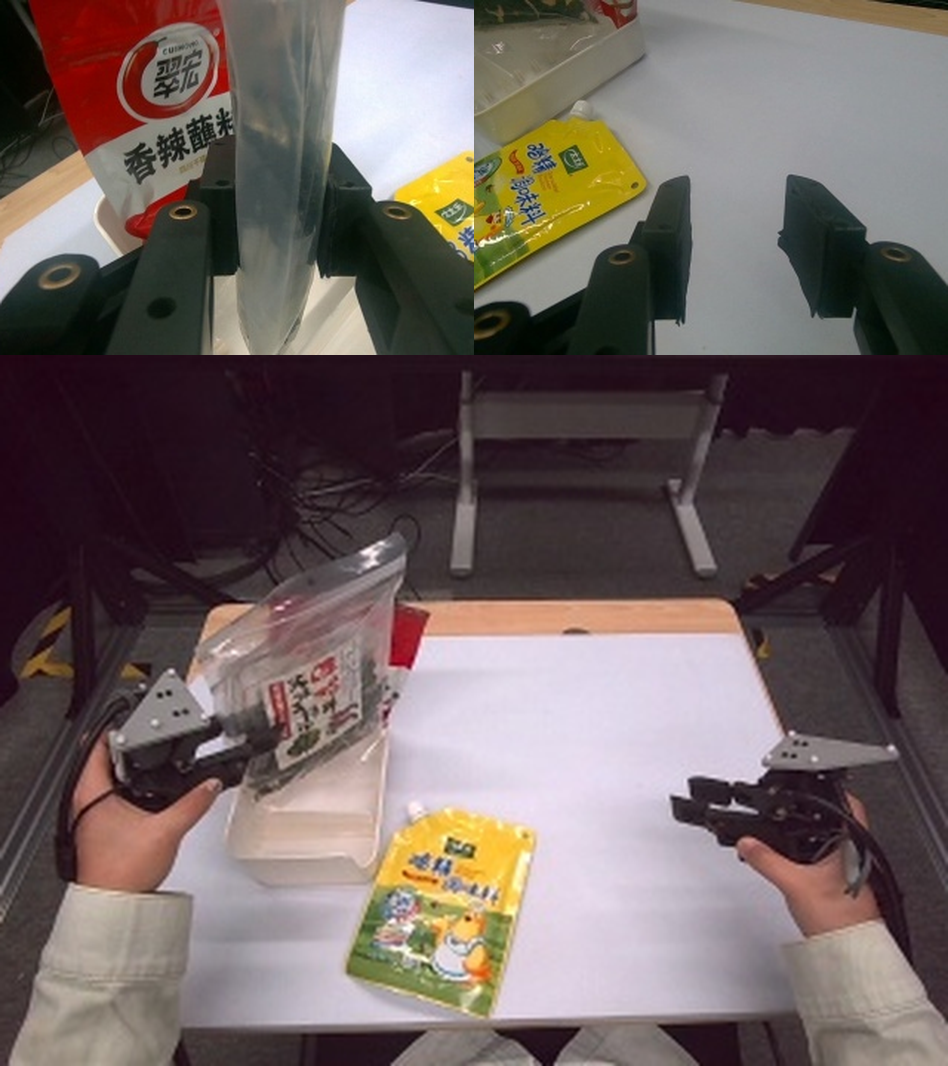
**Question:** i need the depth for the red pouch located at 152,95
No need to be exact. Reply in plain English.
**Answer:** 22 cm or so.

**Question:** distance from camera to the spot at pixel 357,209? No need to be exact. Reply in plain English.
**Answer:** The spot at pixel 357,209 sits about 8 cm away.

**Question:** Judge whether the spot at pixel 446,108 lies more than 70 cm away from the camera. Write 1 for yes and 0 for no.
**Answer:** 0

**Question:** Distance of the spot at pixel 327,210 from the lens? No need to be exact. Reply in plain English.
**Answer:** It's roughly 8 cm from the lens.

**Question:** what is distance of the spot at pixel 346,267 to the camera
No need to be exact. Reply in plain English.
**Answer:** Roughly 9 cm.

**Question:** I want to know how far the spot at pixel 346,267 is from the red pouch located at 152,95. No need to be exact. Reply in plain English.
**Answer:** The distance is about 18 cm.

